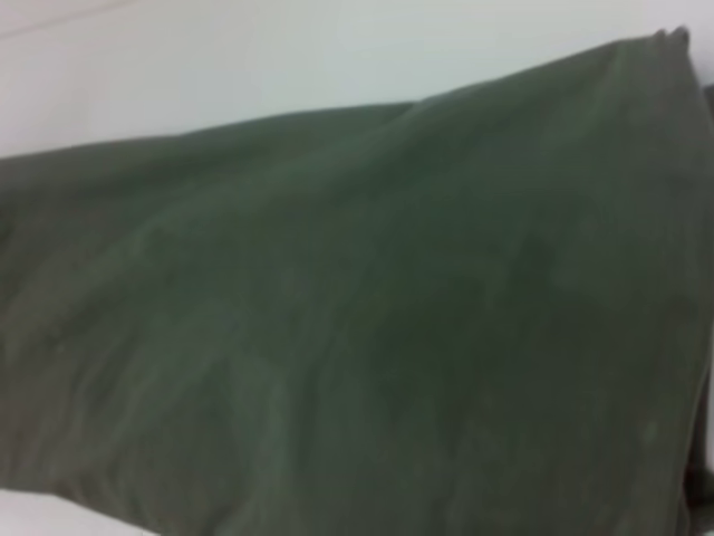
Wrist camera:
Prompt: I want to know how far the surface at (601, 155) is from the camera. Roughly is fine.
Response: 23 cm.

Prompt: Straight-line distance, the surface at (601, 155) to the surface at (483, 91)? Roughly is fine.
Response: 6 cm.

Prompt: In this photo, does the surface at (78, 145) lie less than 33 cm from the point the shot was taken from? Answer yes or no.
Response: No.

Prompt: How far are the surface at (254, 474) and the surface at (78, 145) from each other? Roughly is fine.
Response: 27 cm.

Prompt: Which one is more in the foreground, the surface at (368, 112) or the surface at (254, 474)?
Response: The surface at (254, 474).

